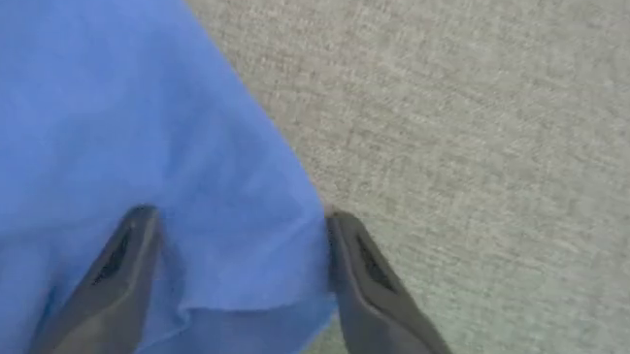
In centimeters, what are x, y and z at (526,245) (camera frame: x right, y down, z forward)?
(4.2, 1.4, 10.6)

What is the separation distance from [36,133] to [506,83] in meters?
0.098

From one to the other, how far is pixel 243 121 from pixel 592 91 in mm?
77

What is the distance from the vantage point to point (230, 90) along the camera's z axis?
95 mm

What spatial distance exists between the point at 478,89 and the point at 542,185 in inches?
0.94

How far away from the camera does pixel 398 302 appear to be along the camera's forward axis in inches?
3.22

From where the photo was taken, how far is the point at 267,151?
0.308 ft

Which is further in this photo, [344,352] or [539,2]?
[539,2]

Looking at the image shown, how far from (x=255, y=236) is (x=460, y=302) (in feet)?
0.139

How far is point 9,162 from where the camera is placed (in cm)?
8.5

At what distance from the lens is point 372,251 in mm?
92

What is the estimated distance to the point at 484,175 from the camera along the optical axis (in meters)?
0.106

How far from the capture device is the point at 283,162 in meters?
0.095

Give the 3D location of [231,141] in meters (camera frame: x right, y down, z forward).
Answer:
(-0.016, -0.007, 0.093)

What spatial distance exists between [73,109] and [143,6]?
2.5cm

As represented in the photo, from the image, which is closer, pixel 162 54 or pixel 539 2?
pixel 162 54

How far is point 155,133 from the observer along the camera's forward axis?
0.093m

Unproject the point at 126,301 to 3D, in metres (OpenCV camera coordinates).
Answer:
(-0.031, 0.021, 0.075)

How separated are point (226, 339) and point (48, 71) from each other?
0.065 m

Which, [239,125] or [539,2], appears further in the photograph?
[539,2]

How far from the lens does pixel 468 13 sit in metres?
0.112
